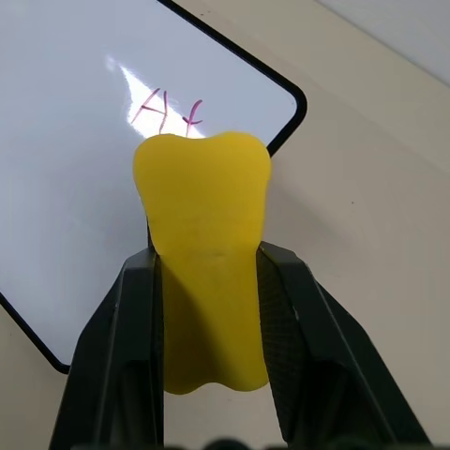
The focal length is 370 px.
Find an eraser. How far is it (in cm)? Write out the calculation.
Position in the image: (203, 252)
Edge pixels: (201, 138), (209, 382)
Size in the image = sqrt((209 - 201)^2 + (382 - 138)^2) = 244 px
Physical size ≈ 6.4 cm
Depth = focal length * physical size / size in the image = 370 * 6.4 / 244 = 9.7 cm
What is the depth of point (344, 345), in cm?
6.4
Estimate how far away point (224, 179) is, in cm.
9.7
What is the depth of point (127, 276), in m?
0.08
